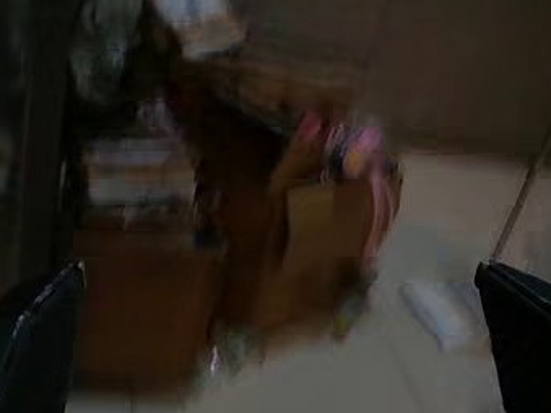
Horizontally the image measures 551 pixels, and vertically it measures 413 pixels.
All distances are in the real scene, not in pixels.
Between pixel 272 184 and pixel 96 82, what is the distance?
1.266 ft

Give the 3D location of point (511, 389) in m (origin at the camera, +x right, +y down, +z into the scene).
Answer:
(0.035, 0.028, 0.100)

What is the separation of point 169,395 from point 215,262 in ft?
0.686

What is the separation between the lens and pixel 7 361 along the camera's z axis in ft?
0.254

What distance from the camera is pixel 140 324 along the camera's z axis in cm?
95.7

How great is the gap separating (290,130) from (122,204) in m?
0.270

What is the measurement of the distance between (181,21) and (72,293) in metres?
1.052

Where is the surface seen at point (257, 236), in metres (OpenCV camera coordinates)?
(-0.029, 0.047, 1.025)

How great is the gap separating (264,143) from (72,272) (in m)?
0.910

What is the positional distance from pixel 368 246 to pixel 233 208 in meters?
0.265

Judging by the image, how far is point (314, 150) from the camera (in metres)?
1.003

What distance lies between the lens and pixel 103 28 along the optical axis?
1158 millimetres

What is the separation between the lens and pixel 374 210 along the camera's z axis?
111.0cm

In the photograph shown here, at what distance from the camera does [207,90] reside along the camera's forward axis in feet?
3.419

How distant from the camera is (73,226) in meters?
0.869

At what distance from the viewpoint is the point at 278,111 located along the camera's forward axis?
103.9 centimetres

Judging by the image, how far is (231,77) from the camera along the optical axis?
1052 millimetres

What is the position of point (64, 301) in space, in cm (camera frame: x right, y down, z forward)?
(-2.7, 1.2, 8.0)
